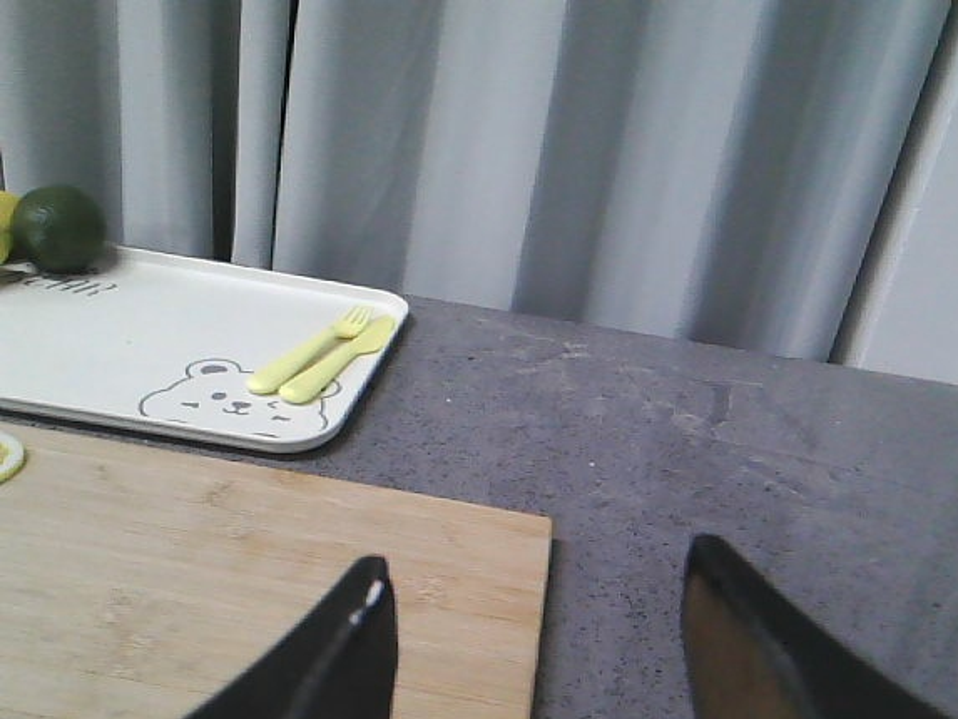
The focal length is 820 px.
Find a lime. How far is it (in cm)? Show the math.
Location: (57, 224)
Endpoints: (58, 186), (58, 273)
Apparent span = 273 − 186 = 87 px
Actual span ≈ 6.9 cm
Distance = focal length × actual span ÷ apparent span = 820 × 6.9 ÷ 87 = 65.0 cm
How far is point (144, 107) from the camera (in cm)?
71.5
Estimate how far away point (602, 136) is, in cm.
71.7
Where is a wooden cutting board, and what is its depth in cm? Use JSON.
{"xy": [157, 567], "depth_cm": 37.2}
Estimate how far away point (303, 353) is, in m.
0.594
